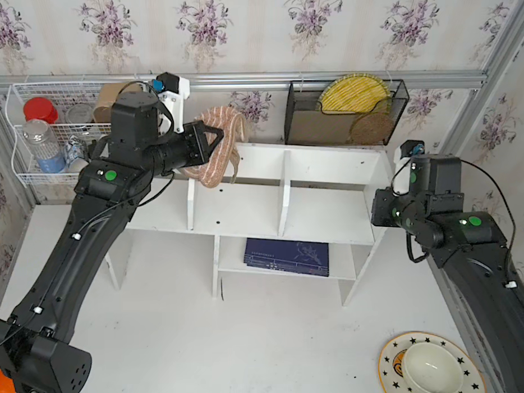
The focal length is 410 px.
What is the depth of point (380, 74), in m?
0.958
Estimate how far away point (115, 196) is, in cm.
52.2
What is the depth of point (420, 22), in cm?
90.0
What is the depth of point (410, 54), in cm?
95.5
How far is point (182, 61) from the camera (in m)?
0.964
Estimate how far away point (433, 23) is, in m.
0.901
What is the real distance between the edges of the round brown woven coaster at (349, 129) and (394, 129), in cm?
10.6
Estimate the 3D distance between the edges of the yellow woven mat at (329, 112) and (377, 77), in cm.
12.7
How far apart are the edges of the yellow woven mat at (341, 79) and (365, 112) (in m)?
0.105
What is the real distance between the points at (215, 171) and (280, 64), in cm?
42.8
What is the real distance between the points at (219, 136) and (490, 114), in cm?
73.7
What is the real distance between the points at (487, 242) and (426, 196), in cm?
10.8
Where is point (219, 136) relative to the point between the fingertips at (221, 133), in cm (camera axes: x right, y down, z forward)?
-0.4, 0.9, -1.3
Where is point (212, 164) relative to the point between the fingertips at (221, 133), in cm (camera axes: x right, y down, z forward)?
-1.5, 5.8, -2.0
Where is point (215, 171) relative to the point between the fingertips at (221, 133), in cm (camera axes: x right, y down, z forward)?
-1.1, 7.0, -1.7
